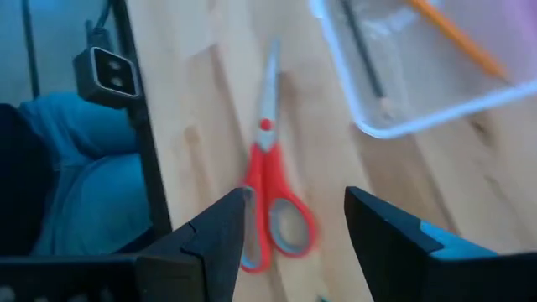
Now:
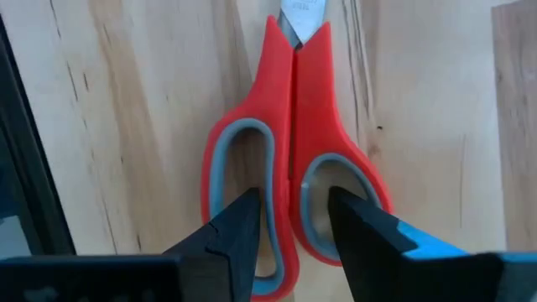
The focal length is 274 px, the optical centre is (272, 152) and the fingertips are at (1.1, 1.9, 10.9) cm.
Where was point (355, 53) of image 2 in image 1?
[294, 155]
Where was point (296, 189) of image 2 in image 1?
[268, 217]
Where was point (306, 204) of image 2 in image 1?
[274, 225]
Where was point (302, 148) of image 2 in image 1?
[269, 197]
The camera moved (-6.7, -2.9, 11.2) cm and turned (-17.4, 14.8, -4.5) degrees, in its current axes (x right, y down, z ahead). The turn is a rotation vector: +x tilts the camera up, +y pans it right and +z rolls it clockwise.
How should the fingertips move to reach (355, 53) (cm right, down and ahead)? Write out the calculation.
Same point in image 1: (294, 155)
Lens distortion: small
Corrected for the turn = (294, 155) rotated by (17.4, -14.8, 4.5) degrees = (225, 67)
Shift in x = 225 - 355 = -130 px
Pixels from centre = 225 - 272 = -47 px
Depth = (focal length * move right - pixels from centre * move ahead) / shift = (274 * (-6.7) - (-47) * 11.2) / (-130) = (-1835.8 - (-526.4)) / (-130) = -1309.4 / (-130) = 10.1 cm
Right of the camera = (x - centre x) * depth / focal length = (355 - 272) * 10.1 / 274 = 3.1 cm
Down from the camera = (y - centre y) * depth / focal length = (53 - 152) * 10.1 / 274 = -3.6 cm
From the fingertips = (right, down, depth) - fingertips = (3.1, -3.6, 10.1) - (1.1, 1.9, 10.9) = (2.0, -5.5, -0.8) cm
Would the fingertips close on that exact spot? no
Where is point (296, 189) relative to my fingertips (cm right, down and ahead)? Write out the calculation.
Same point in image 1: (268, 217)
Lens distortion: small
Corrected for the turn = (268, 217) rotated by (17.4, -14.8, 4.5) degrees = (194, 130)
Shift in x = 194 - 296 = -102 px
Pixels from centre = 194 - 272 = -78 px
Depth = (focal length * move right - pixels from centre * move ahead) / shift = (274 * (-6.7) - (-78) * 11.2) / (-102) = (-1835.8 - (-873.6)) / (-102) = -962.2 / (-102) = 9.4 cm
Right of the camera = (x - centre x) * depth / focal length = (296 - 272) * 9.4 / 274 = 0.8 cm
Down from the camera = (y - centre y) * depth / focal length = (189 - 152) * 9.4 / 274 = 1.3 cm
From the fingertips = (right, down, depth) - fingertips = (0.8, 1.3, 9.4) - (1.1, 1.9, 10.9) = (-0.3, -0.6, -1.5) cm
Would the fingertips close on that exact spot? maybe
